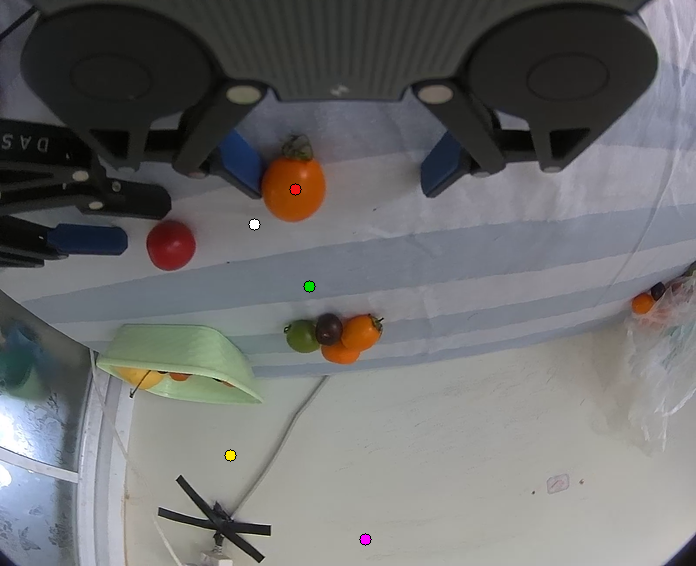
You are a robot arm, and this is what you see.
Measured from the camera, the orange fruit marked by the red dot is 13.3 cm away.
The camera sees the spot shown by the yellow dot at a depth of 43.2 cm.
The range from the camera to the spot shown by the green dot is 24.1 cm.
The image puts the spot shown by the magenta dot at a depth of 31.9 cm.
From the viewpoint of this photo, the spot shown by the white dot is 18.5 cm away.
